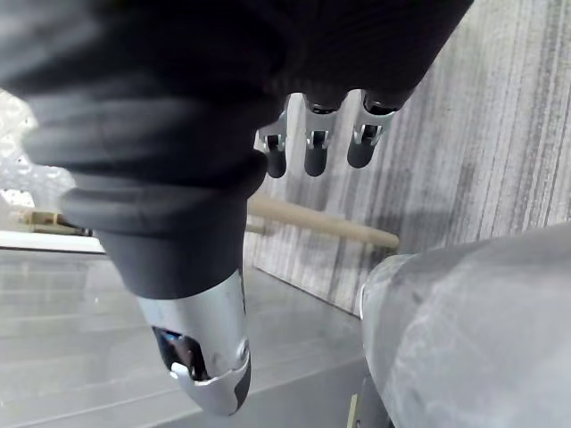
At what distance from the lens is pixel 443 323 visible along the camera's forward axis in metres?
0.126

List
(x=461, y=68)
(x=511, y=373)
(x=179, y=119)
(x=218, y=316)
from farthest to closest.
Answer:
(x=461, y=68)
(x=511, y=373)
(x=218, y=316)
(x=179, y=119)

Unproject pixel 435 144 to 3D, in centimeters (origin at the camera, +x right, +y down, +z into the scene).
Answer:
(26.1, -13.0, 44.6)

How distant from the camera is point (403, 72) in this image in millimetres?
80

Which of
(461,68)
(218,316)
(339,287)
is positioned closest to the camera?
(218,316)

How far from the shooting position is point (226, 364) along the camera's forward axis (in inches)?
2.83

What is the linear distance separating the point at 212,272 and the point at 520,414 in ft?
0.371

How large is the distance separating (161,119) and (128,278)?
3.6cm

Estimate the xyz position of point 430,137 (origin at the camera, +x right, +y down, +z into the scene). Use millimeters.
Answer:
(257, -144, 454)

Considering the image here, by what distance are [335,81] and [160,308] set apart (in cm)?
7.8

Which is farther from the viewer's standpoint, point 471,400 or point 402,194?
point 402,194

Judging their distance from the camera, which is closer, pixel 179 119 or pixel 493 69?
pixel 179 119

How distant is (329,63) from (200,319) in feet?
0.238

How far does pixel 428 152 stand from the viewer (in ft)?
1.484

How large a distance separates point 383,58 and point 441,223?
1.394 ft

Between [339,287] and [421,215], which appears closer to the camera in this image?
[421,215]

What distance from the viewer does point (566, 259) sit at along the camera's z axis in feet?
0.336

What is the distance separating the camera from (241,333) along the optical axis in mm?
74

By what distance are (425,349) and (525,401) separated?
0.144 feet

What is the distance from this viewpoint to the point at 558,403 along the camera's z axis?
7.9 centimetres

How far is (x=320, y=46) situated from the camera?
63 mm

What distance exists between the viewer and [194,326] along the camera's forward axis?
0.064 meters

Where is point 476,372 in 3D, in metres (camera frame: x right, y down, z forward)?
(0.079, 0.059, 0.106)
